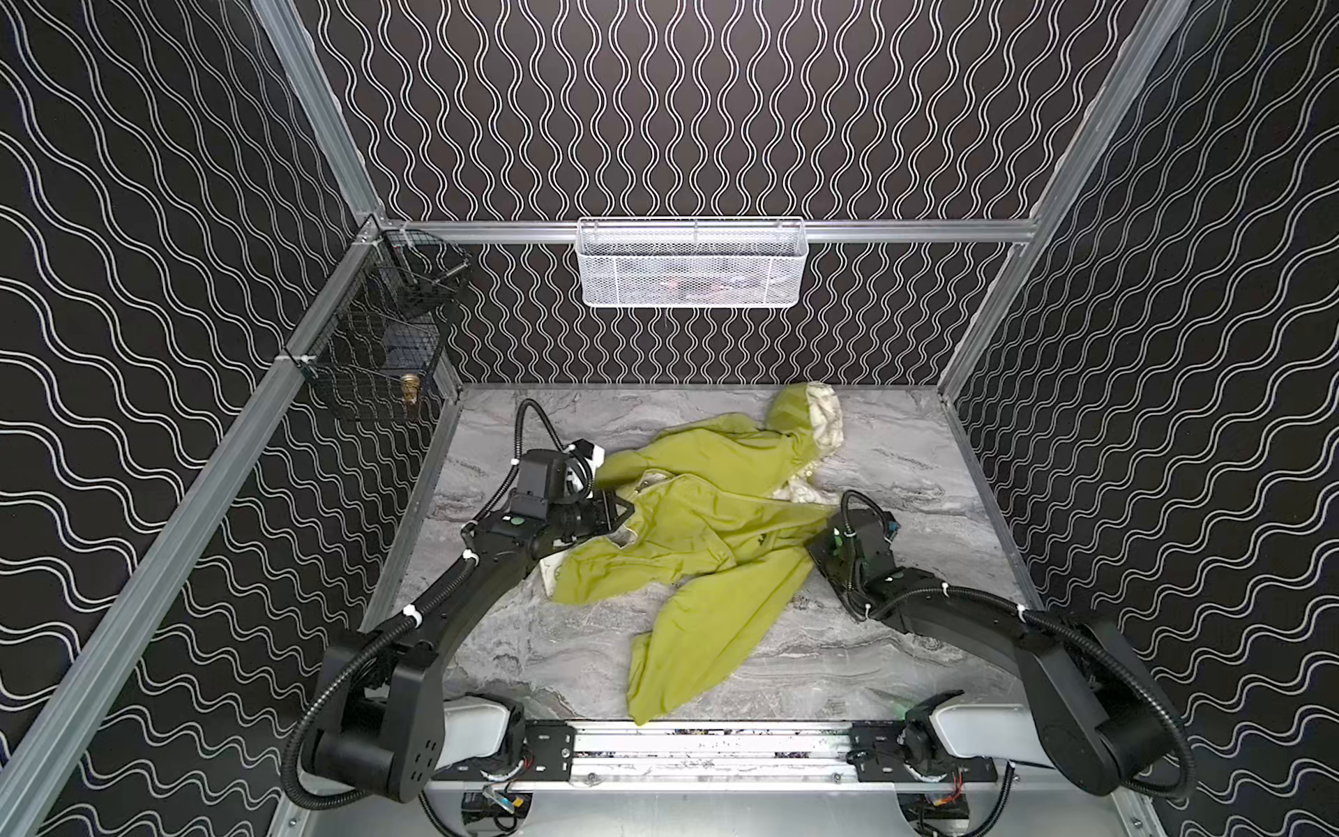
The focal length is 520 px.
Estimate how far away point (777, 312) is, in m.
1.117
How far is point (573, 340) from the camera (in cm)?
116.5
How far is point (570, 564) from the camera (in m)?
0.918
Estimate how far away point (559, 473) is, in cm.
68.7
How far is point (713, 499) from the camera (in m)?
0.991
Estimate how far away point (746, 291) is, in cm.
91.2
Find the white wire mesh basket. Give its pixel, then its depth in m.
(754, 268), 0.959 m
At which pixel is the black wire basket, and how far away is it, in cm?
(375, 341), 95.5 cm
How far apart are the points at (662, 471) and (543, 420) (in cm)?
29.1
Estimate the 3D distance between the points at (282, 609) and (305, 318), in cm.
41.6
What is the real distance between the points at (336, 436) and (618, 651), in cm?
58.3
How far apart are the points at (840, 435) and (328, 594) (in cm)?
96.5
